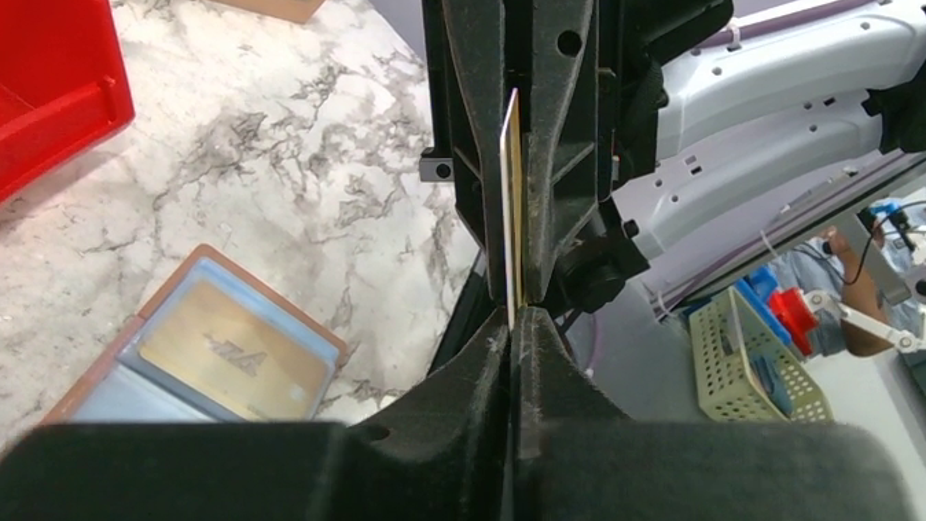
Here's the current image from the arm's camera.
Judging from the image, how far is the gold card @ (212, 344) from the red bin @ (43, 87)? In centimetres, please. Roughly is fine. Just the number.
15
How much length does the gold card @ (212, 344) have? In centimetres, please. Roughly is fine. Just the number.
9
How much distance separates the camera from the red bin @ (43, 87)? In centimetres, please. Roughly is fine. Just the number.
29
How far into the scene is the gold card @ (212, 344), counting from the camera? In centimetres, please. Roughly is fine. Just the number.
30
